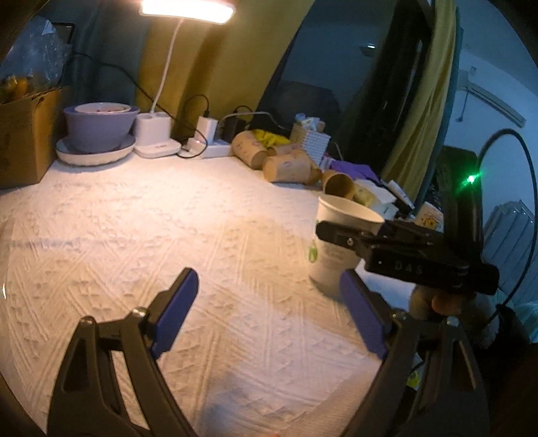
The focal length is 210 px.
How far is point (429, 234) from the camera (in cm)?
15.2
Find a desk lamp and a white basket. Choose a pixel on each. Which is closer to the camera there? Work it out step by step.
Desk lamp: at (152, 126), depth ≈ 34.8 cm
White basket: at (314, 143), depth ≈ 59.2 cm
Depths: 34.8 < 59.2
Closer: desk lamp
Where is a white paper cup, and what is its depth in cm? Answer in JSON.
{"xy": [329, 260], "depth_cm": 19.0}
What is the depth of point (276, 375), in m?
0.119
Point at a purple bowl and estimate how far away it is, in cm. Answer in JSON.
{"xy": [105, 128], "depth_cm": 23.6}
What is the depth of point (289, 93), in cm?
62.1
